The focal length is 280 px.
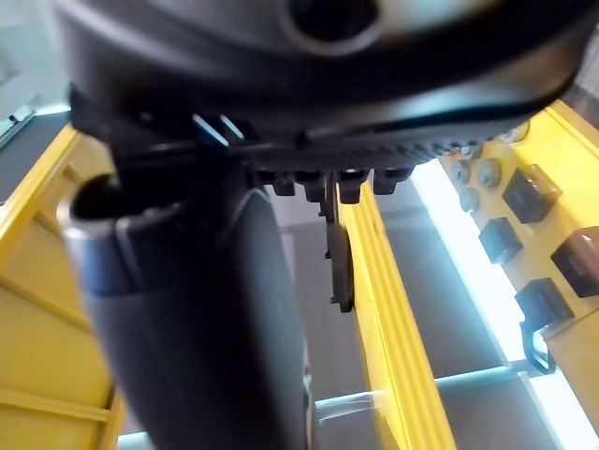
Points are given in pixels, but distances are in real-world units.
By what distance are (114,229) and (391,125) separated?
5.4 centimetres

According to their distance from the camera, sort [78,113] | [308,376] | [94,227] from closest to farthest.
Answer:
[94,227], [78,113], [308,376]

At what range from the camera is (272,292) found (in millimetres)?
68

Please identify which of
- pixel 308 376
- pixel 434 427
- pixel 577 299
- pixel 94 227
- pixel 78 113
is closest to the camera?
pixel 94 227

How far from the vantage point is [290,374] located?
3.02 inches

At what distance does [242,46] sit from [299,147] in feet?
0.069

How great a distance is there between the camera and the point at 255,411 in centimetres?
6.5

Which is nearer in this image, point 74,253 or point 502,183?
point 74,253

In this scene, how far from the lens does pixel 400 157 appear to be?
0.069 meters

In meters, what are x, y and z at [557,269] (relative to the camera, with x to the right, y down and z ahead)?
(0.517, 0.082, 0.580)

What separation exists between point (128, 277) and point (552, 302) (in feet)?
2.504

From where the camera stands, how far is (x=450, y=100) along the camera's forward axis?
0.180ft

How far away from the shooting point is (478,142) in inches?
2.58

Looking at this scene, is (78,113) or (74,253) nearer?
(74,253)

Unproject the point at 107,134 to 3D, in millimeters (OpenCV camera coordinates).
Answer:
(-42, -20, 60)

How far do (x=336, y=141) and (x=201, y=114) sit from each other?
0.091 ft

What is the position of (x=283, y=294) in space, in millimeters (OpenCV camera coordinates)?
(-6, 17, 73)

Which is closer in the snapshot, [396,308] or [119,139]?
[119,139]

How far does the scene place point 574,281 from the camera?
541 mm

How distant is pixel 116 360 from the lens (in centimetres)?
5.3

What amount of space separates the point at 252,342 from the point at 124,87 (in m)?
0.057

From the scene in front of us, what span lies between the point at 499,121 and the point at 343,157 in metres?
0.034

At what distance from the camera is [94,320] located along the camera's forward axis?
0.169 feet
